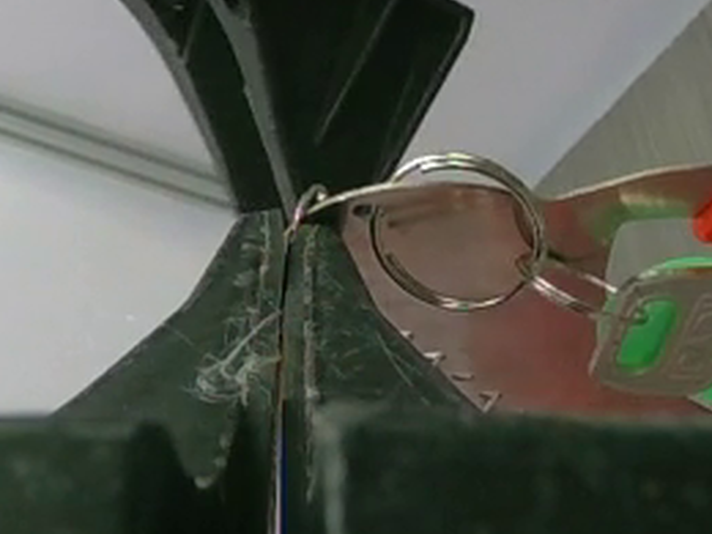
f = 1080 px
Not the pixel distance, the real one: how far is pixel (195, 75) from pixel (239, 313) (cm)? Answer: around 20.8 cm
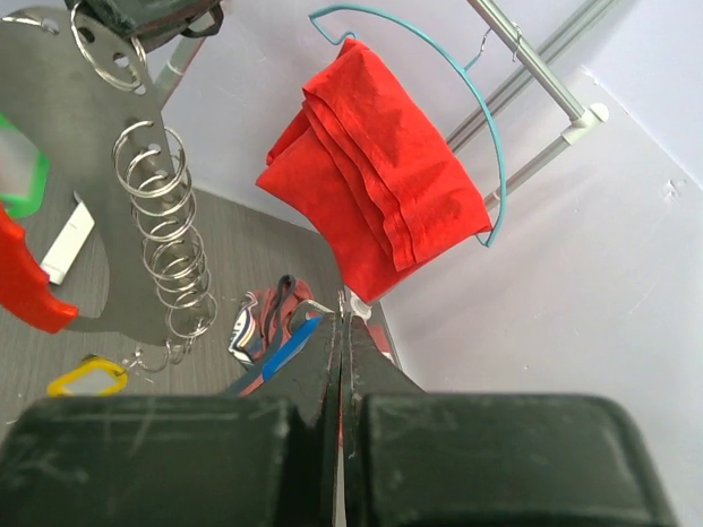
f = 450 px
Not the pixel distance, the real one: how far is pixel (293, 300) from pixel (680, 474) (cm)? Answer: around 58.7 cm
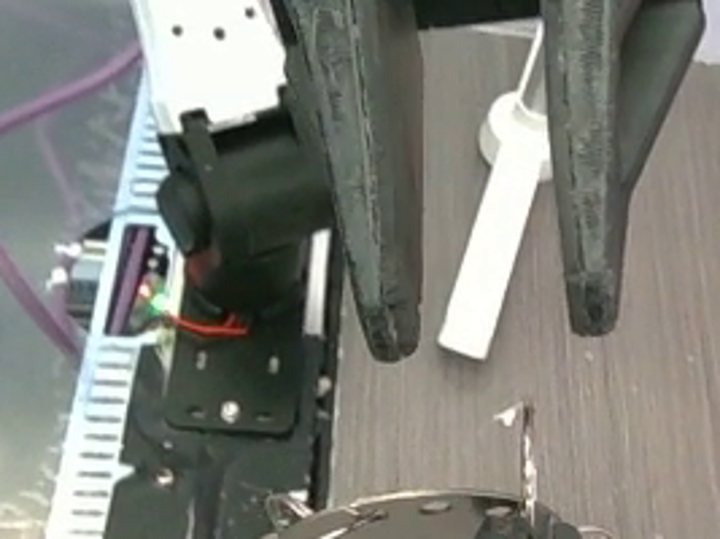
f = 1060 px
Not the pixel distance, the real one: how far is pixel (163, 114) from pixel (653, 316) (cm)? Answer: around 31.9 cm
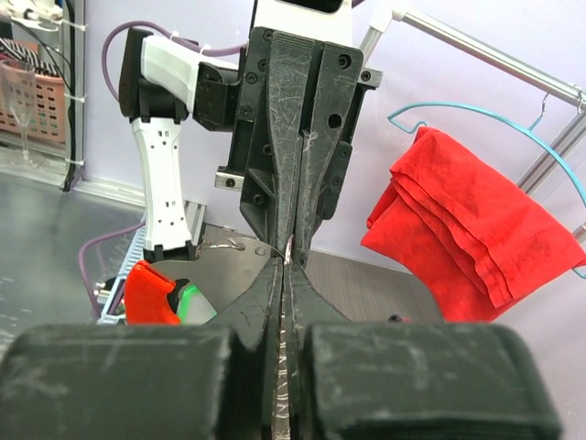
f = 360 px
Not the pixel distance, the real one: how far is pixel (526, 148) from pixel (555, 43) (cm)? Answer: around 22.9 cm
